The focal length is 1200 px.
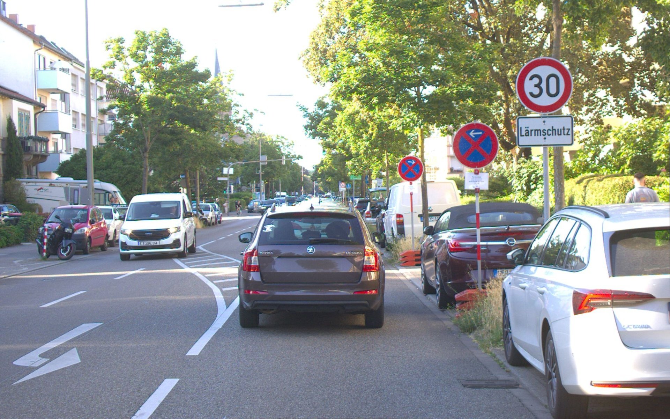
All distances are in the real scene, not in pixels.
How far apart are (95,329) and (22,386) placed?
4.54 metres

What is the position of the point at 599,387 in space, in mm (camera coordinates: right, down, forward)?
(1647, 1115, 7379)

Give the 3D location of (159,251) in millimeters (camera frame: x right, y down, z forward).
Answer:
(-4727, 1253, 32679)

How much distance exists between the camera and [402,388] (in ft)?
32.3

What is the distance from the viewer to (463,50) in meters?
31.3

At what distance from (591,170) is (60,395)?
992 inches

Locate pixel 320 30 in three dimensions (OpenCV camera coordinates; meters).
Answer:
(-0.37, -5.38, 37.04)

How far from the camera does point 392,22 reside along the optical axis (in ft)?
94.0

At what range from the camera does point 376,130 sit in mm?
46942

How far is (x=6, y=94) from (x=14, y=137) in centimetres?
370

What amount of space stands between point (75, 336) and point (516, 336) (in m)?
5.41

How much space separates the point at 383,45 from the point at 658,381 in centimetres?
2159

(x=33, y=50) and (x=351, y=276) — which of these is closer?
(x=351, y=276)

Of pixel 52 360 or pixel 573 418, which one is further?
pixel 52 360

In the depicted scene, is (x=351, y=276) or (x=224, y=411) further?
(x=351, y=276)

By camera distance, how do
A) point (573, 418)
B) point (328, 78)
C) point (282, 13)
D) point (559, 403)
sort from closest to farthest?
1. point (573, 418)
2. point (559, 403)
3. point (328, 78)
4. point (282, 13)

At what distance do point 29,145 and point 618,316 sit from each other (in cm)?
6638

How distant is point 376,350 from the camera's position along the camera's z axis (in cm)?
1238

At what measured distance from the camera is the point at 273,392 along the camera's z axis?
9600mm

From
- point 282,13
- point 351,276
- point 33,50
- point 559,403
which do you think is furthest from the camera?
point 33,50

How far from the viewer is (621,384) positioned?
23.9 feet

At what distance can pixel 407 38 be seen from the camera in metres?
29.1

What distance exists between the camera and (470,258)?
1572 cm
